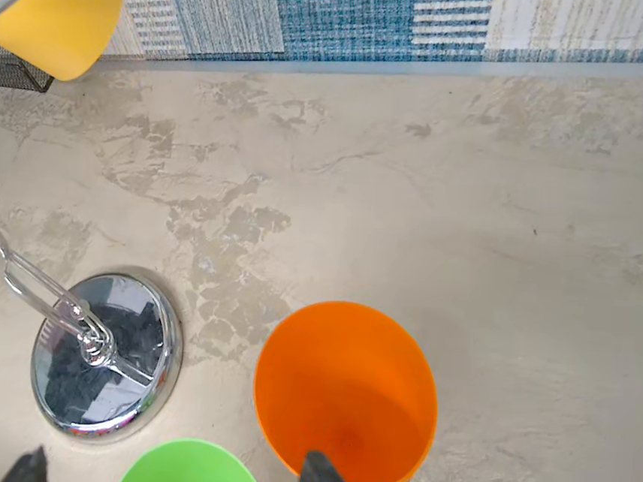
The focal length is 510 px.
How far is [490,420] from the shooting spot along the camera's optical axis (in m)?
0.412

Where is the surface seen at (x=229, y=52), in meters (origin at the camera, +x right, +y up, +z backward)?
(-0.118, 0.228, -0.634)

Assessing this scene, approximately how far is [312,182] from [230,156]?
3.71 inches

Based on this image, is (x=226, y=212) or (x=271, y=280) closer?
(x=271, y=280)

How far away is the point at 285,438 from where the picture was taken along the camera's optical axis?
0.904 ft

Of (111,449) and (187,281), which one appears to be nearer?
(111,449)

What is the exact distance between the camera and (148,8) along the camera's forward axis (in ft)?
1.950

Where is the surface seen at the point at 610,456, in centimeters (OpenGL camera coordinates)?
(17.1, -12.5, -40.0)

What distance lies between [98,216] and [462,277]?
0.357 metres

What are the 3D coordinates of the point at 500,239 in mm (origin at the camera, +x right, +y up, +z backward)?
(136, 4, -475)

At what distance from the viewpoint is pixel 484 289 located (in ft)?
1.497

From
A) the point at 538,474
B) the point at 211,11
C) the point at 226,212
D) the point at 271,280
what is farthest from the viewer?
the point at 211,11

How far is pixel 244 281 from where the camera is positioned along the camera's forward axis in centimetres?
47.1

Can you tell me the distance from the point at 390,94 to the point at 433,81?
4.2 cm

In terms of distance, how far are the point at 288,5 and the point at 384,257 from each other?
28.9 centimetres

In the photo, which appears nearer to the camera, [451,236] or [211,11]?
[451,236]

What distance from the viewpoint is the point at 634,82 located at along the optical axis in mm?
535

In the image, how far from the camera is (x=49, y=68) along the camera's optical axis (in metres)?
0.273

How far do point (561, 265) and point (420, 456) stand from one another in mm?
262

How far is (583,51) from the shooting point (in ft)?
1.878

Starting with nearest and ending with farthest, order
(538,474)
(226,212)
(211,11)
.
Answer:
(538,474)
(226,212)
(211,11)

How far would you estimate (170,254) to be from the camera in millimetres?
491

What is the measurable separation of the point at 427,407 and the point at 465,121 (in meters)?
0.331
